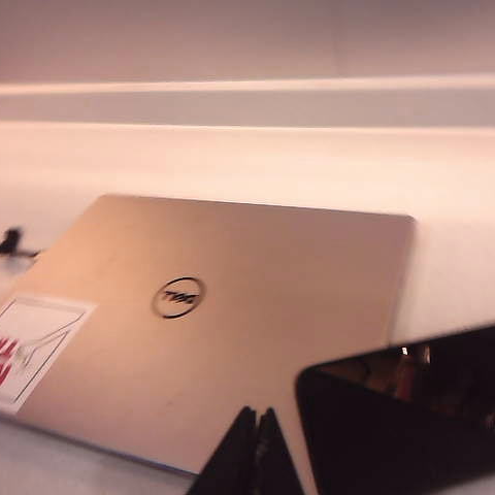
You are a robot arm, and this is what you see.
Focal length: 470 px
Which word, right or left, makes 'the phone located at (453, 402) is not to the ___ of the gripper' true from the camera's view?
Left
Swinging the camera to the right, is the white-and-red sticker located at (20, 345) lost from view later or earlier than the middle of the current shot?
Earlier
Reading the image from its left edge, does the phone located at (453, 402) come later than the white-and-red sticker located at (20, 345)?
Yes
